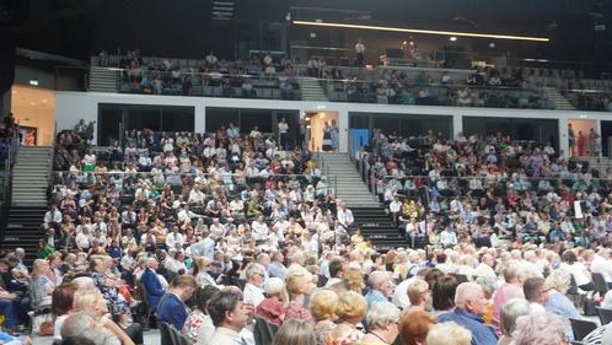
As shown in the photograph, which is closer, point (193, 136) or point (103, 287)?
point (103, 287)

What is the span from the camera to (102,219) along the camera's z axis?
1994cm

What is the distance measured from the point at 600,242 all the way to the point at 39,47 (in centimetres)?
2178

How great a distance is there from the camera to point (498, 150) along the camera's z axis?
29718 mm

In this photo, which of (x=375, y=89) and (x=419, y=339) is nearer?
(x=419, y=339)

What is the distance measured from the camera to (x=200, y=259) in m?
11.2

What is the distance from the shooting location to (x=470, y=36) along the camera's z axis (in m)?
38.8

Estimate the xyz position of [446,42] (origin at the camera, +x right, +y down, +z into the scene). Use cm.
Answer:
(704, -652, 3885)

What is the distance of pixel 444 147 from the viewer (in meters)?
28.4

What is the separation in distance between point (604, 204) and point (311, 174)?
9.36m

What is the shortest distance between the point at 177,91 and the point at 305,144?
516 centimetres

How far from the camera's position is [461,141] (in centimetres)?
2964

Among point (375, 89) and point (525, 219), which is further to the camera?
point (375, 89)

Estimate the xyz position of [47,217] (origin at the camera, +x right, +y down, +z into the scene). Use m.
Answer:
(-6.74, 1.18, 20.33)

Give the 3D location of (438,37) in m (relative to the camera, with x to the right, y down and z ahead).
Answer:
(6.61, -6.77, 38.87)

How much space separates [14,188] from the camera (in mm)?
22773

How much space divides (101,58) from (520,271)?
23902 mm

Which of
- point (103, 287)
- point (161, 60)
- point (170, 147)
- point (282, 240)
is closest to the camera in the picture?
point (103, 287)

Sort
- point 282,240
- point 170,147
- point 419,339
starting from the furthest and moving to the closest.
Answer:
1. point 170,147
2. point 282,240
3. point 419,339

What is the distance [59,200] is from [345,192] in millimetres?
9200

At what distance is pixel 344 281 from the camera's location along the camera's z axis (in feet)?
27.4

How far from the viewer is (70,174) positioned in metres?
21.5

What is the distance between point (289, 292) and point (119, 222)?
1314cm
